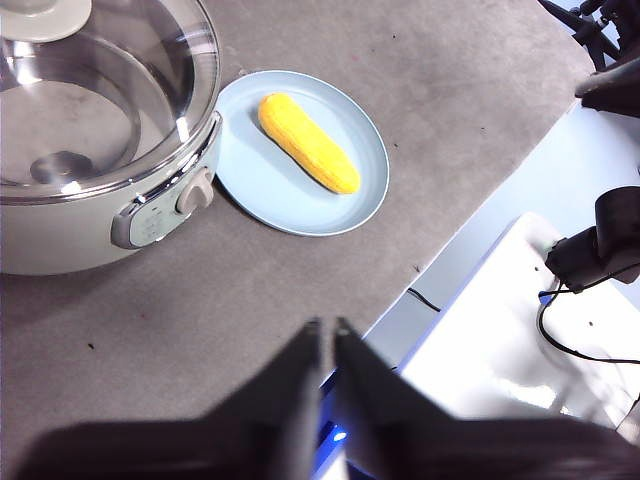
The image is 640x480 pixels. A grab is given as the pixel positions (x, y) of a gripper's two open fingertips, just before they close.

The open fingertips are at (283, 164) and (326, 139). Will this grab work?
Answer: Yes

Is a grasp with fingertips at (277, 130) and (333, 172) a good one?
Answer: No

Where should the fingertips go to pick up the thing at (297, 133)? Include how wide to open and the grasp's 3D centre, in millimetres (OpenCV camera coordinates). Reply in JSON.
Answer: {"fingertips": [[268, 161], [327, 130]], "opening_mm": 86, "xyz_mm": [-30, -103, 493]}

